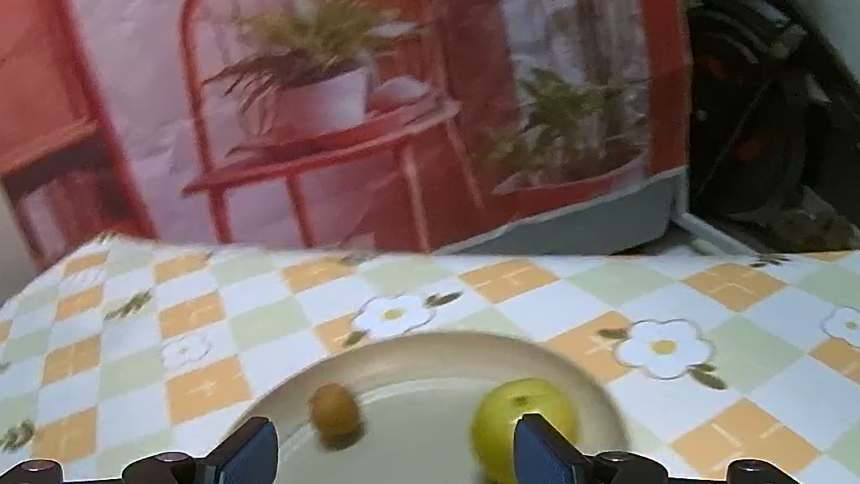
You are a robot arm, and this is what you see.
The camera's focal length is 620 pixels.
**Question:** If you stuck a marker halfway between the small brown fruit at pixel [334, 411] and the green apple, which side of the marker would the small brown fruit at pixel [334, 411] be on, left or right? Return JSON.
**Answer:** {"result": "left"}

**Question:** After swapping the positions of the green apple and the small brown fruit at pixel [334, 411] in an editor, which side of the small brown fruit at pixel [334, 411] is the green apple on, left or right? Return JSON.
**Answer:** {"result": "left"}

